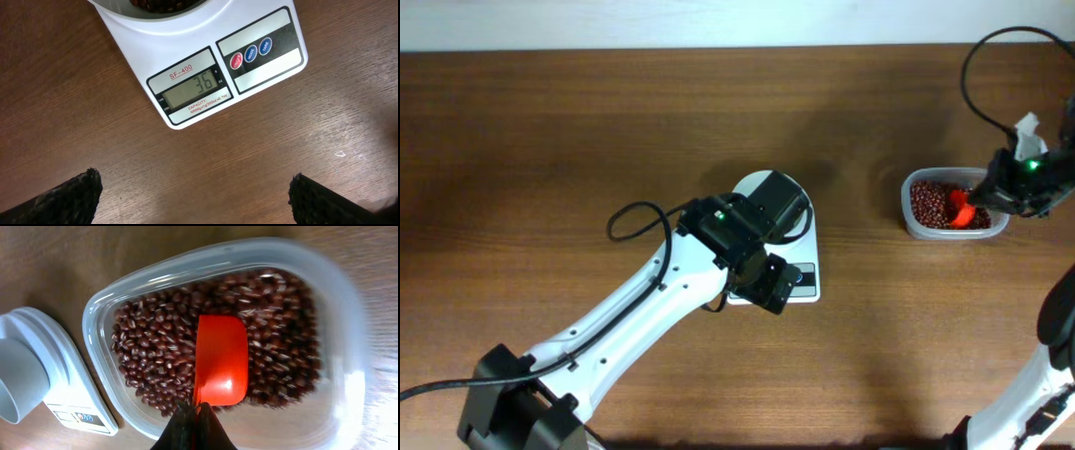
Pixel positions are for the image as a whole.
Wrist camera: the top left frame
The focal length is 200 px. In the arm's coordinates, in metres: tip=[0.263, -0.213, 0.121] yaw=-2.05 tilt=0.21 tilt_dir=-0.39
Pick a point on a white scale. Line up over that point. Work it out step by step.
White scale: pixel (205, 68)
Going straight down, the gripper lands at: (200, 117)
Error right in the picture ~ 0.004 m
Error up in the picture ~ 0.048 m
Picture right, in the arm's axes = (cos(yaw), sin(yaw)) = (cos(-2.05), sin(-2.05)) = (-0.461, -0.887)
Picture up, in the arm's axes = (-sin(yaw), cos(yaw)) = (0.887, -0.461)
Move = error right * picture right + error up * picture up = 0.004 * (-0.461, -0.887) + 0.048 * (0.887, -0.461) = (0.041, -0.026) m
Target = tip + move = (0.263, -0.213) + (0.041, -0.026) = (0.304, -0.239) m
Distance to move = sqrt(0.041**2 + (-0.026)**2) = 0.049 m
Lined up already (within 0.02 m)? 0.049 >= 0.02, so no
